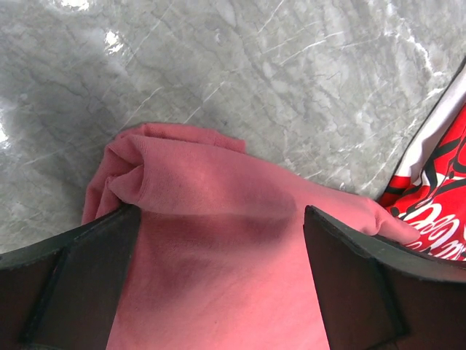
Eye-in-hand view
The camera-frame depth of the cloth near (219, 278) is 18 cm.
